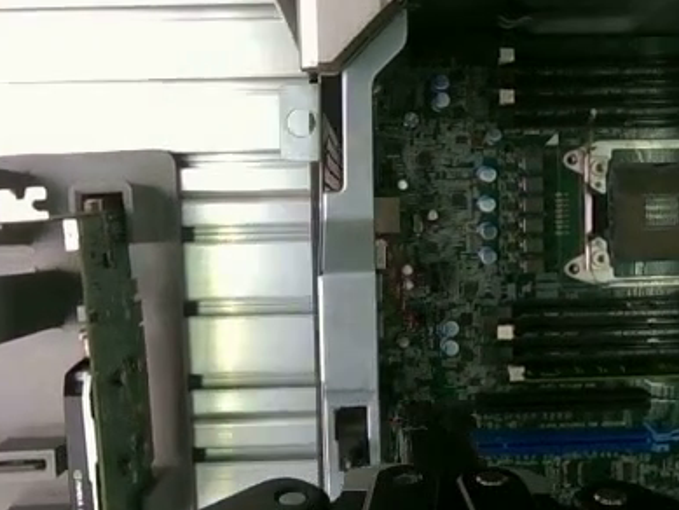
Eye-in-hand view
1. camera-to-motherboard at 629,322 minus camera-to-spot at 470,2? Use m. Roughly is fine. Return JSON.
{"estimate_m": 0.06}
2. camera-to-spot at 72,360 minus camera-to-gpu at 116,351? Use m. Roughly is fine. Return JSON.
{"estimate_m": 0.06}
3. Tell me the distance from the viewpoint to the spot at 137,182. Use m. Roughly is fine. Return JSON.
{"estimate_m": 0.37}
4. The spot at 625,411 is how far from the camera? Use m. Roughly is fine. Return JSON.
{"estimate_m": 0.35}
